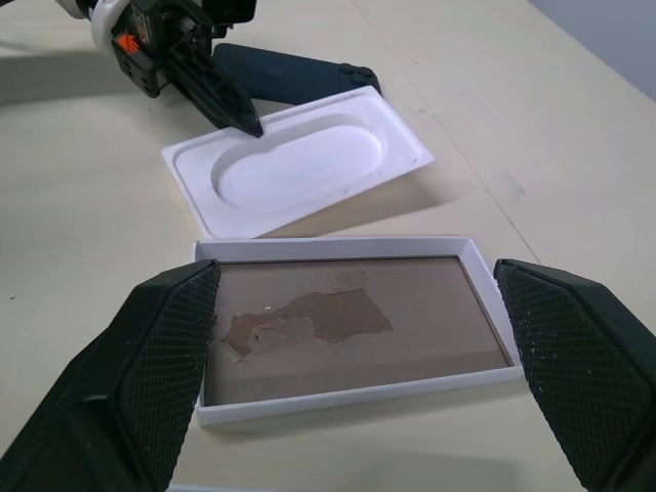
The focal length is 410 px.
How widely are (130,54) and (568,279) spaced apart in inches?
11.09

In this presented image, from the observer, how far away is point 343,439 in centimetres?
19.1

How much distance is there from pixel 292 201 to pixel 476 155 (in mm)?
193

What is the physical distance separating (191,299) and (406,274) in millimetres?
201

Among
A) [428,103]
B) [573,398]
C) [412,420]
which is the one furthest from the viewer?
[428,103]

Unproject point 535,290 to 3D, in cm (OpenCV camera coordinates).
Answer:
(4.5, 1.0, 8.5)

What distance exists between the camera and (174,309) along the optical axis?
73mm

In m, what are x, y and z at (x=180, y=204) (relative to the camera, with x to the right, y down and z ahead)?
(-0.091, -0.026, 0.261)

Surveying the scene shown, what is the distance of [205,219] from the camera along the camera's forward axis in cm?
25.2

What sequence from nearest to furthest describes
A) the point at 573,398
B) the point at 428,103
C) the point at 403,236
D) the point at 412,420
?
the point at 573,398 < the point at 412,420 < the point at 403,236 < the point at 428,103

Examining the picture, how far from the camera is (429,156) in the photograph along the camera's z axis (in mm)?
296

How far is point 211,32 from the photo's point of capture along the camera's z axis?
10.46 inches

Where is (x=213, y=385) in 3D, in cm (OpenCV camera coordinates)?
(-5.3, 6.9, 19.7)

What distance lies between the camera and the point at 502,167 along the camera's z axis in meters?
0.365

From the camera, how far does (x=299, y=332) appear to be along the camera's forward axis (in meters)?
0.226

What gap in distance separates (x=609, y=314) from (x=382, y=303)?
0.182m

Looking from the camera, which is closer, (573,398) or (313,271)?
(573,398)

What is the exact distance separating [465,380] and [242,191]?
17.9 centimetres

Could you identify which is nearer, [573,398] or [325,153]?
[573,398]

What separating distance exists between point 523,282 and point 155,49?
263 millimetres

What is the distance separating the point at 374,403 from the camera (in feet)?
0.676

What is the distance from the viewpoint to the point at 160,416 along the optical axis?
6.7 cm

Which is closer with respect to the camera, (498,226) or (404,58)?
(498,226)
